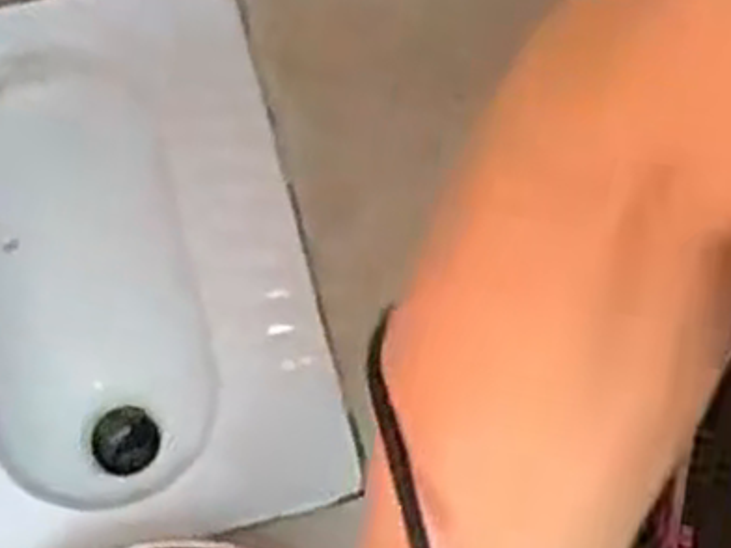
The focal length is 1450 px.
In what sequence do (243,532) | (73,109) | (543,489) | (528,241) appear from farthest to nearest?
(73,109) → (243,532) → (543,489) → (528,241)

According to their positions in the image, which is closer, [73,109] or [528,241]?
[528,241]

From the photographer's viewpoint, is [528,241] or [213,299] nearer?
[528,241]

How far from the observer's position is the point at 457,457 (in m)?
0.36

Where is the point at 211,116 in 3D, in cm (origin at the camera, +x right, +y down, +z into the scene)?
(-14.3, -14.7, 134.6)

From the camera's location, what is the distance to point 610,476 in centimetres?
36.5

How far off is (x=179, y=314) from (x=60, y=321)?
123 millimetres

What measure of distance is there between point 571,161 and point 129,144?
1.19 metres

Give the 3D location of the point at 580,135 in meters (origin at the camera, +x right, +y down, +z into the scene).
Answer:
(0.047, -0.030, 0.315)

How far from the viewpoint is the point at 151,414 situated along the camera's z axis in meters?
1.46

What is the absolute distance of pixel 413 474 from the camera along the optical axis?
369mm

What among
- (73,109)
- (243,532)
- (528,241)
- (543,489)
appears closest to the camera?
(528,241)

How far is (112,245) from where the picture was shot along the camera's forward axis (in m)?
1.47

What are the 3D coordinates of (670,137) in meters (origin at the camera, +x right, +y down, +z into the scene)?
(0.063, -0.028, 0.302)

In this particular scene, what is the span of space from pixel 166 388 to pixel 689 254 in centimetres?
118.2

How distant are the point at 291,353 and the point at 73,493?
0.25 m

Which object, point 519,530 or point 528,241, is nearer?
point 528,241

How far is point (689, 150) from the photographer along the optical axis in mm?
301

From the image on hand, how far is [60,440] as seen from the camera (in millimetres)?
1415

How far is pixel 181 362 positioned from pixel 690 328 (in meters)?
1.17

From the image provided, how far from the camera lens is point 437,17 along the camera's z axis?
1454mm

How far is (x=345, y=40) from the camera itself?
4.684ft

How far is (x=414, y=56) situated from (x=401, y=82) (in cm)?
3.1
